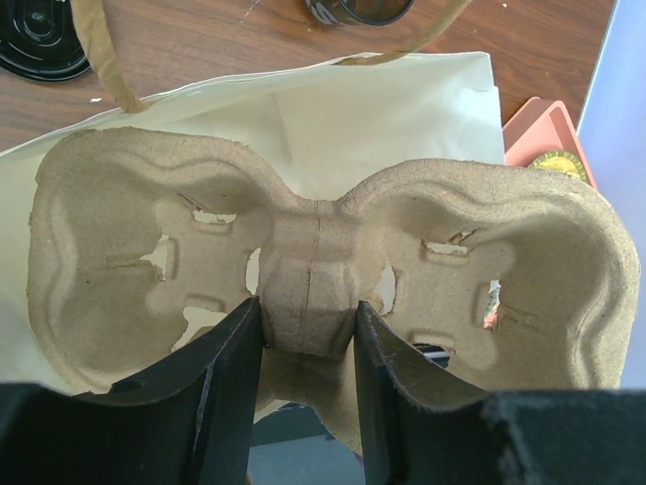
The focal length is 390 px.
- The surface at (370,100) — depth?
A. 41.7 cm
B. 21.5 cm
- A
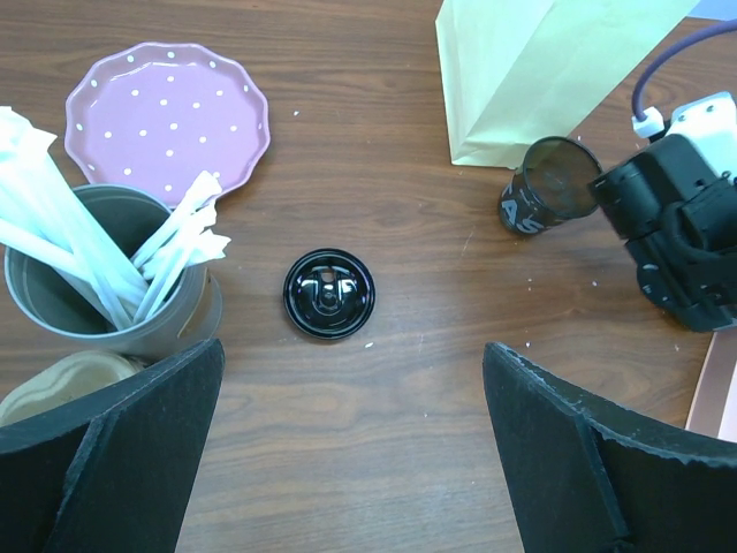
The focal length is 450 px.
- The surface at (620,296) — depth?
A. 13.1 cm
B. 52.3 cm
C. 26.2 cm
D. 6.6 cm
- B
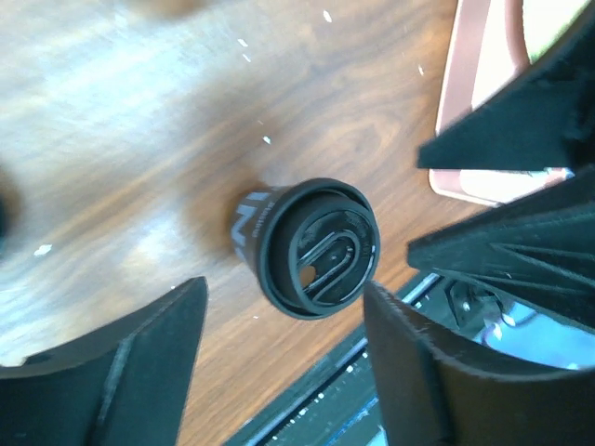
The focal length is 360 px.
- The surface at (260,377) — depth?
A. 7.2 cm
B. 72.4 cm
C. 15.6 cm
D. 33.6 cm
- D
